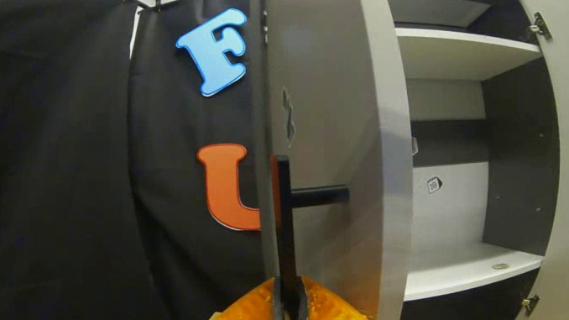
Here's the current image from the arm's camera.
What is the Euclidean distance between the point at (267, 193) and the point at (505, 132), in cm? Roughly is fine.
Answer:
55 cm.
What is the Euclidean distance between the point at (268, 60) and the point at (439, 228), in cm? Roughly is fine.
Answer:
58 cm.
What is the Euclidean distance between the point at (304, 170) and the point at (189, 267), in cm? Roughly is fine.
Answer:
81 cm.
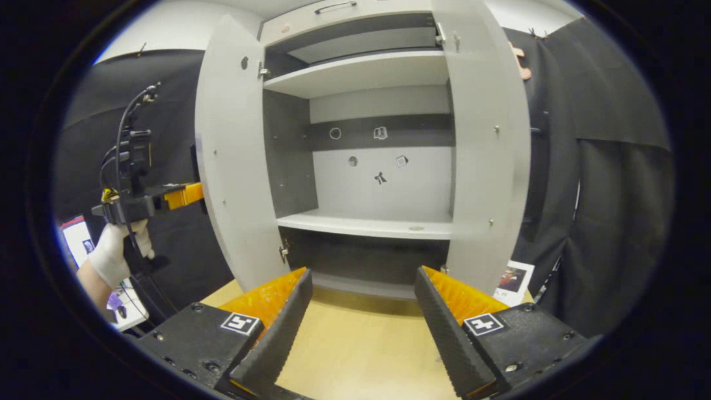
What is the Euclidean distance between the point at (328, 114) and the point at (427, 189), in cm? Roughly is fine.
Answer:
48 cm.
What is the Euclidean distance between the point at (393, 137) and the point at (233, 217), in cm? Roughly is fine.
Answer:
56 cm.
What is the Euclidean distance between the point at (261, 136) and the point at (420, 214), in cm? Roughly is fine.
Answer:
55 cm.
